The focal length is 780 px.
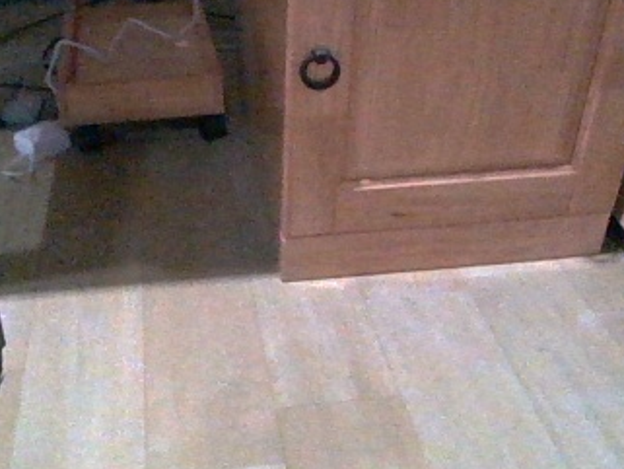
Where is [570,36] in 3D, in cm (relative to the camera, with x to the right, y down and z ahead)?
(27.3, -21.0, 82.4)

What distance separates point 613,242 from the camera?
1036 mm

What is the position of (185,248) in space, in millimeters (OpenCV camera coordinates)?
(-166, 17, 1009)

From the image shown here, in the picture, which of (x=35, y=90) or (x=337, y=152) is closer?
(x=337, y=152)

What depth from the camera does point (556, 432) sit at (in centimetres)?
78.7

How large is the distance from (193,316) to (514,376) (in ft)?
1.169

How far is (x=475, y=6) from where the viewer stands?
0.784 metres

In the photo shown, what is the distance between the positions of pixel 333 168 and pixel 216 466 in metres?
0.333

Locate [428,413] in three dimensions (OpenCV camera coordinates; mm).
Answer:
(114, 175, 800)

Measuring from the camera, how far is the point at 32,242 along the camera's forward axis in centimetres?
101.2

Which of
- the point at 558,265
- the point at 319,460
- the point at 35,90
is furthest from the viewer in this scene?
the point at 35,90

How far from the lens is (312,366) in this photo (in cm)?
84.5

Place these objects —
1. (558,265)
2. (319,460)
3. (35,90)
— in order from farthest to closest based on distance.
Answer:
(35,90) > (558,265) > (319,460)

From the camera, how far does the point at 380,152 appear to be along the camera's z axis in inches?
33.91

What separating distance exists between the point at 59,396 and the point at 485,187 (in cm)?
52.3

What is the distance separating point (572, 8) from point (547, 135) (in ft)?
0.487

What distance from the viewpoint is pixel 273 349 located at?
864 millimetres

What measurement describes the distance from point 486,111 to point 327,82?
0.611 ft

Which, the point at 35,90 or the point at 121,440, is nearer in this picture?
the point at 121,440

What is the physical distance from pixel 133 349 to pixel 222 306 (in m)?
0.119

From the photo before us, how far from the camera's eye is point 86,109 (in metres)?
1.187

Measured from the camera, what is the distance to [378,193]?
893 mm
